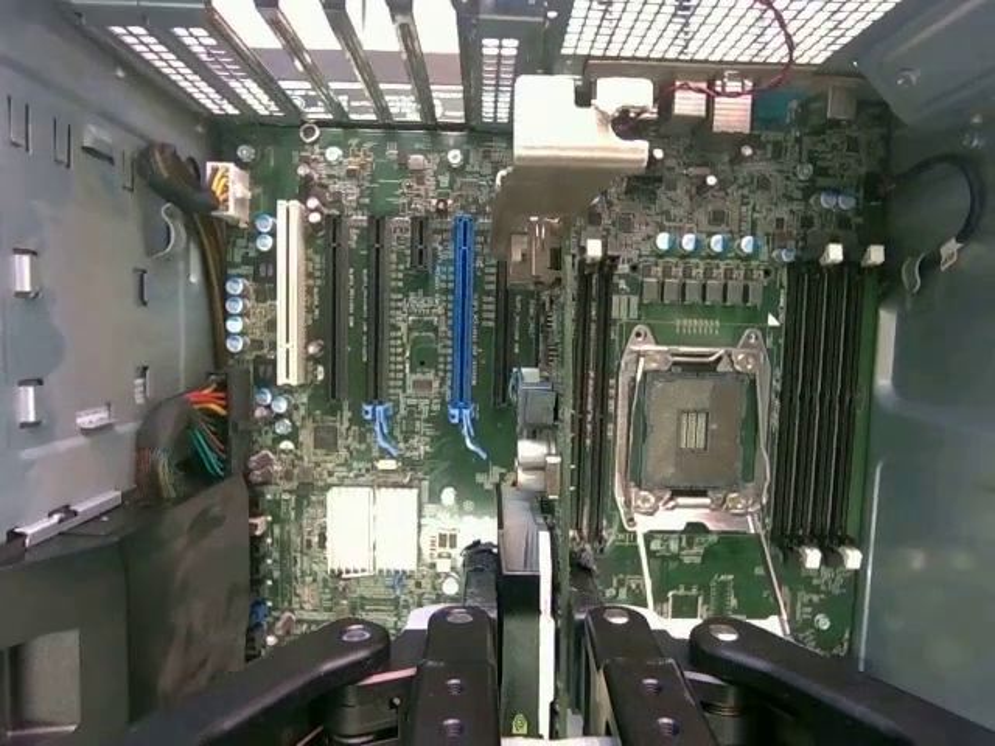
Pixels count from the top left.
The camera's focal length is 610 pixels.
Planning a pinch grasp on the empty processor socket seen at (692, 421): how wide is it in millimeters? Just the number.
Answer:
74
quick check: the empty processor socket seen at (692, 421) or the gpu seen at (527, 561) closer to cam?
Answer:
gpu
